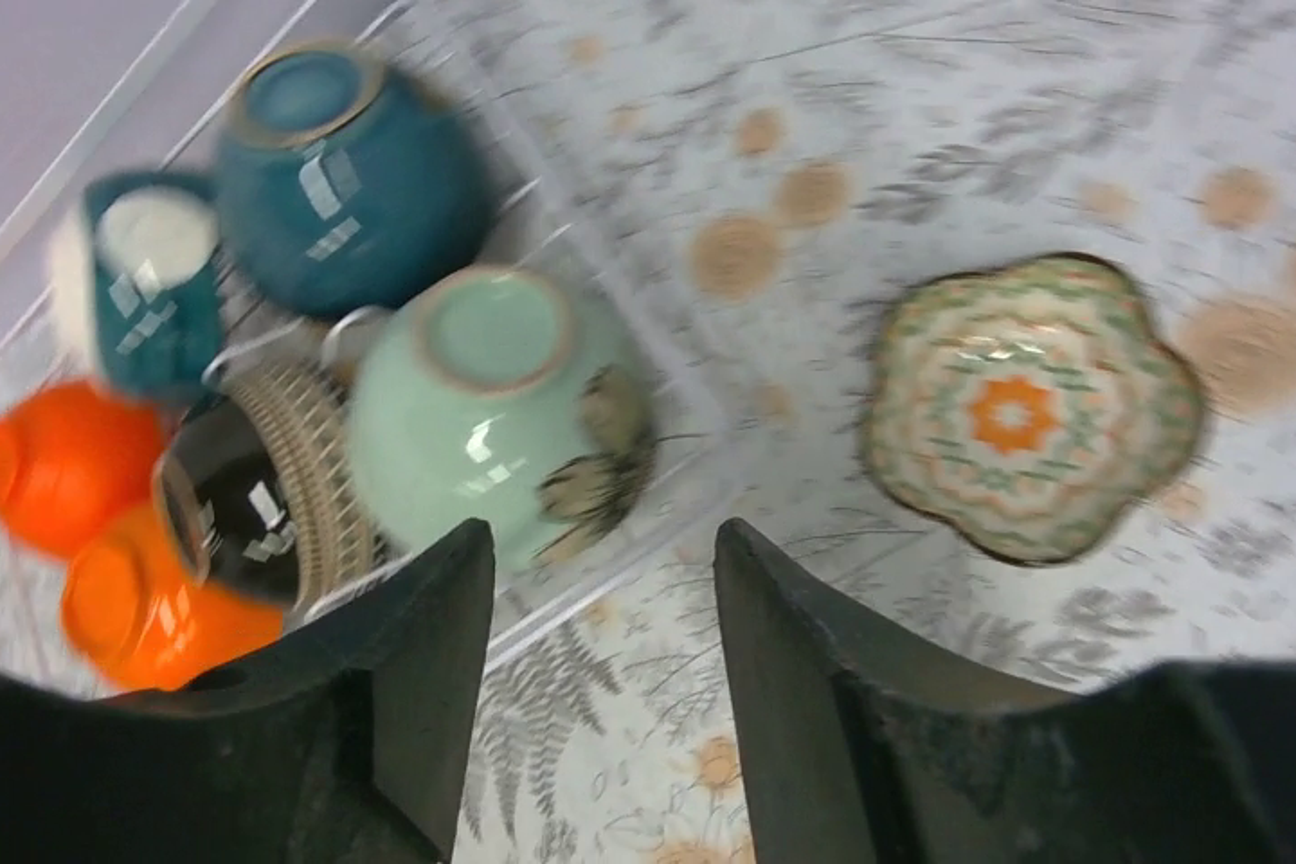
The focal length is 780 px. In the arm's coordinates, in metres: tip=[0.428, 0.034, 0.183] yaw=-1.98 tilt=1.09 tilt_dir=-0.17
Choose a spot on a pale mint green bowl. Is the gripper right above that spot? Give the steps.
Pale mint green bowl: pixel (501, 431)
Going straight down, the gripper lands at: (796, 553)
Error right in the picture ≈ -0.067 m
Error up in the picture ≈ 0.037 m
Picture right, in the arm's axes = (cos(yaw), sin(yaw)) = (cos(-1.98), sin(-1.98)) = (-0.398, -0.917)
Picture up, in the arm's axes = (-sin(yaw), cos(yaw)) = (0.917, -0.398)
Move = error right × picture right + error up × picture up = -0.067 × (-0.398, -0.917) + 0.037 × (0.917, -0.398) = (0.061, 0.047) m
New position = tip + move = (0.428, 0.034) + (0.061, 0.047) = (0.489, 0.081) m
Length of the move = √(0.061² + 0.047²) = 0.077 m
Lined up (within 0.02 m)? 0.077 ≥ 0.02, so no
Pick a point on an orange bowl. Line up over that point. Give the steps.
Orange bowl: pixel (157, 625)
Going straight down, the gripper lands at: (796, 553)
Error right in the picture ≈ -0.271 m
Error up in the picture ≈ -0.029 m
Picture right, in the arm's axes = (cos(yaw), sin(yaw)) = (cos(-1.98), sin(-1.98)) = (-0.398, -0.917)
Picture up, in the arm's axes = (-sin(yaw), cos(yaw)) = (0.917, -0.398)
Move = error right × picture right + error up × picture up = -0.271 × (-0.398, -0.917) + (-0.029) × (0.917, -0.398) = (0.081, 0.260) m
New position = tip + move = (0.428, 0.034) + (0.081, 0.260) = (0.509, 0.294) m
Length of the move = √(0.081² + 0.260²) = 0.272 m
Lined up before the move (within 0.02 m)? 0.272 ≥ 0.02, so no
